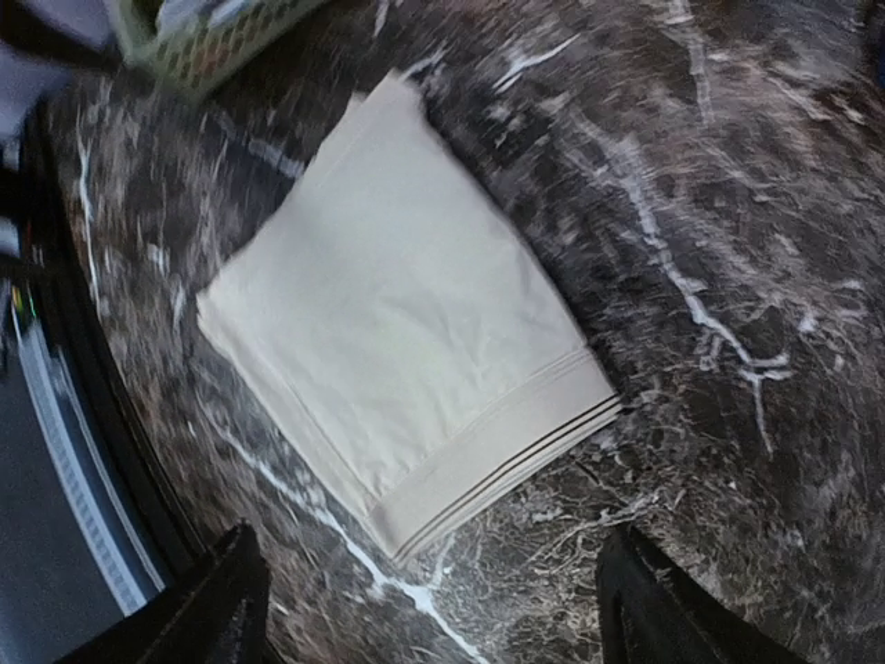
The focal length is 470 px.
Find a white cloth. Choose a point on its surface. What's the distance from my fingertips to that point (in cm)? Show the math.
Where the fingertips would meet: pixel (431, 572), depth ≈ 9.4 cm
White cloth: pixel (401, 335), depth ≈ 25.7 cm
Ahead = object depth - fingertip depth = 25.7 - 9.4 = 16.3 cm
Right of the fingertips ≈ -1.5 cm
Down from the fingertips ≈ -5.0 cm
Total distance = √(ahead² + right² + down²) = √(16.3² + (-1.5)² + (-5.0)²) = 17.1 cm
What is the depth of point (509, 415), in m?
0.232
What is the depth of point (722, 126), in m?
0.235
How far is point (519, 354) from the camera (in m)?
0.238
